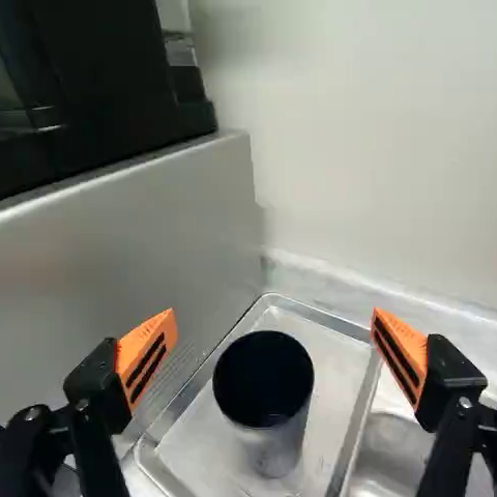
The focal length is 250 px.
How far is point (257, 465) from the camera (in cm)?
26.6
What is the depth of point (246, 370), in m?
0.262
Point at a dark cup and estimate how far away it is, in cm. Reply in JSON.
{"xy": [263, 375], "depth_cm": 27.8}
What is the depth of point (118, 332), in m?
0.237
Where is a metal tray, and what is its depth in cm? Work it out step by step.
Location: (189, 452)
Edges: (188, 381), (356, 444)
Size in the image = √((356 - 188)² + (444 - 381)²) = 179 px
Physical size ≈ 23.7 cm
Depth = focal length · physical size / size in the image = 250 · 23.7 / 179 = 33.1 cm
